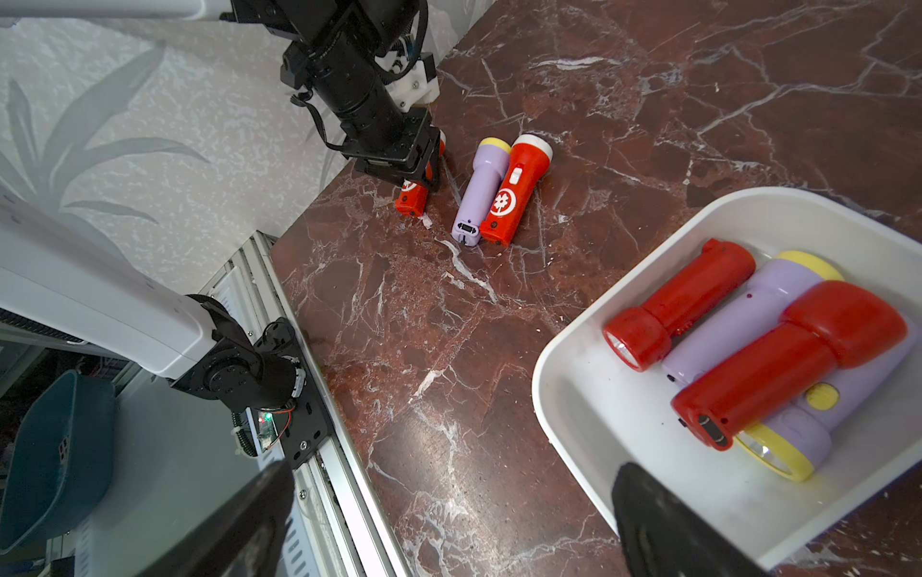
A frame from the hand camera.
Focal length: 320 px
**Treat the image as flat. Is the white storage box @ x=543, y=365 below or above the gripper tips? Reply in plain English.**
In the image, the white storage box @ x=543, y=365 is above the gripper tips.

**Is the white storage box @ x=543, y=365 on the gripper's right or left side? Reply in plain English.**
Right for the white storage box @ x=543, y=365.

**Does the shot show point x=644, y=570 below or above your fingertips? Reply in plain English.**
Point x=644, y=570 appears below the fingertips in the shot.

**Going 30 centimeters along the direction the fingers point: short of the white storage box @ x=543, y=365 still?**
No

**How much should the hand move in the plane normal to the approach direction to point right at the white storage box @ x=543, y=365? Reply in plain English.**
Go 7.4 centimeters to the right and 7.9 centimeters down.

